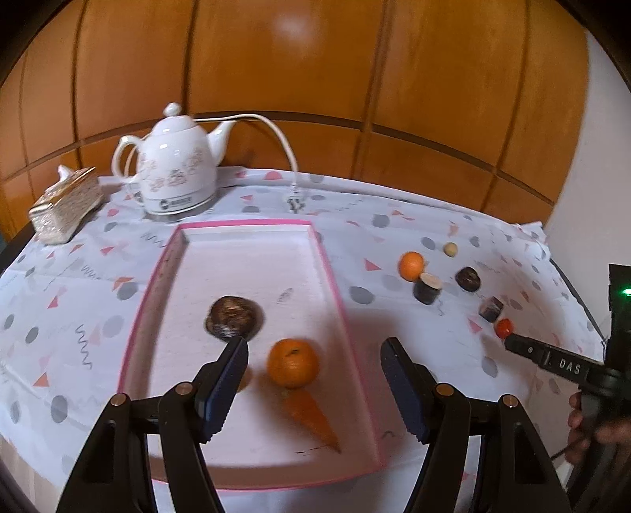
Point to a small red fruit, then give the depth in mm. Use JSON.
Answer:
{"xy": [504, 328], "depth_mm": 249}

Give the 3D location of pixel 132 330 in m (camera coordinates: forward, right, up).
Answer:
(0.163, -0.156, -0.048)

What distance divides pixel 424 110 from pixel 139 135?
2.100 feet

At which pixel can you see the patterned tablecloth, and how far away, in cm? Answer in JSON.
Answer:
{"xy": [434, 347], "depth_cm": 23.3}

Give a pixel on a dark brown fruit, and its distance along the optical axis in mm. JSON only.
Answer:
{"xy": [234, 317], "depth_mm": 199}

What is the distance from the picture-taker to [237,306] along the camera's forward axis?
0.20 meters

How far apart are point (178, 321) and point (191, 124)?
32.0 centimetres

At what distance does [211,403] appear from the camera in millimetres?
68

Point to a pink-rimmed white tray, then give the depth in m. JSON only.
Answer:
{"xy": [329, 276], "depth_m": 0.252}

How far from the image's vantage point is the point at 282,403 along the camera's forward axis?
0.17 meters

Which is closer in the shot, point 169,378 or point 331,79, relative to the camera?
point 169,378

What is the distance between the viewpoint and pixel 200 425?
61 millimetres

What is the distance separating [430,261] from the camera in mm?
368

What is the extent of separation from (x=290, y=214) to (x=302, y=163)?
0.18 meters

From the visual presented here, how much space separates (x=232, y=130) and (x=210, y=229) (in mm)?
261

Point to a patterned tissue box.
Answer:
(65,209)

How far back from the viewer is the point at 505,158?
0.44m

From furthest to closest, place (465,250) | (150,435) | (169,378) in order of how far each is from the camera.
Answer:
(465,250) > (169,378) > (150,435)

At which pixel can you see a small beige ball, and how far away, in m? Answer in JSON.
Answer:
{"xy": [450, 249], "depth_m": 0.384}

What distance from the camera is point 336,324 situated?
22.2cm

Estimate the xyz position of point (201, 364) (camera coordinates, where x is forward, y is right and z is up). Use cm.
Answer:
(18.5, -9.7, -7.8)

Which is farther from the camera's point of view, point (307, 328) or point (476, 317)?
point (476, 317)

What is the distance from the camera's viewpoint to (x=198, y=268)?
10.77 inches
